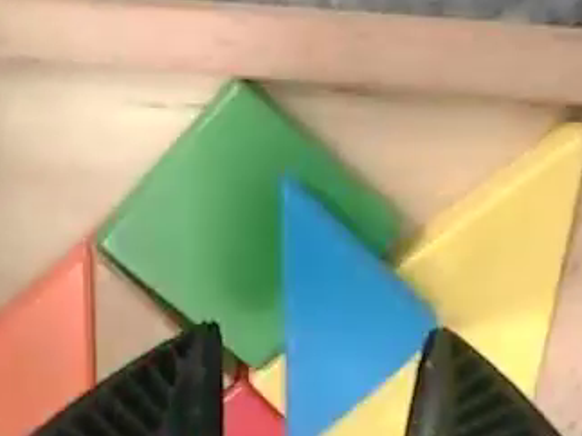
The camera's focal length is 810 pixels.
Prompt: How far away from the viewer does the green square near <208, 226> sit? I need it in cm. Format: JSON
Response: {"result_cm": 13.0}

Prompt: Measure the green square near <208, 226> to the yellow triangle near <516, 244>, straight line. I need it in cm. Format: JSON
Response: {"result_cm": 5.0}

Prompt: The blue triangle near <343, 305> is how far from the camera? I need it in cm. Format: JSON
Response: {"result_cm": 12.7}

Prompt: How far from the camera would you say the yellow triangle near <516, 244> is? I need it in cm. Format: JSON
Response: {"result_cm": 13.1}

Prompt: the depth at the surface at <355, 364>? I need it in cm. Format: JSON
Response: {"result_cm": 13.1}

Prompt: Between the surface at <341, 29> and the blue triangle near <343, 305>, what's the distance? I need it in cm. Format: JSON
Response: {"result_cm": 4.2}

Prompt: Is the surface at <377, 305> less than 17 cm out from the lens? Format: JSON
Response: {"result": true}

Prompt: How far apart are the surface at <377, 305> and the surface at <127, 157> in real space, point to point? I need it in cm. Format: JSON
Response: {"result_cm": 4.8}

